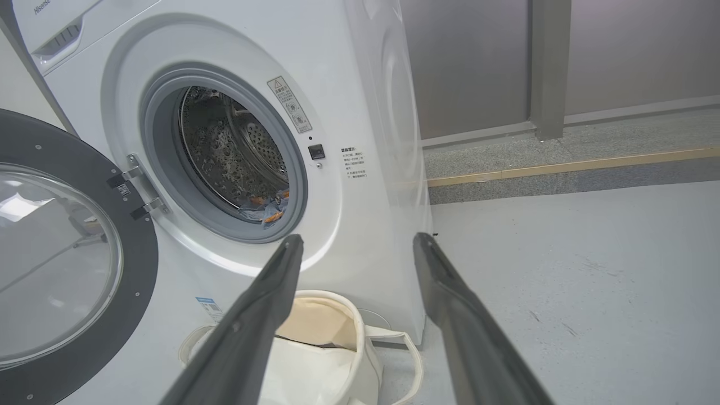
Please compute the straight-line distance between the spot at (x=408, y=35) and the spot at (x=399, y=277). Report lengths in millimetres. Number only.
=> 1028
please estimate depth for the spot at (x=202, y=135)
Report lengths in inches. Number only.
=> 25.3
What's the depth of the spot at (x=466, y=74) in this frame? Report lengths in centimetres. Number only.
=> 115.3
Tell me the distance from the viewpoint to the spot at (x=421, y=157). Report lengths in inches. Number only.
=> 30.6
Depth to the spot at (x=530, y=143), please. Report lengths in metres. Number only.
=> 1.115
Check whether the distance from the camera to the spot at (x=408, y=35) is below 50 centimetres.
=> No.
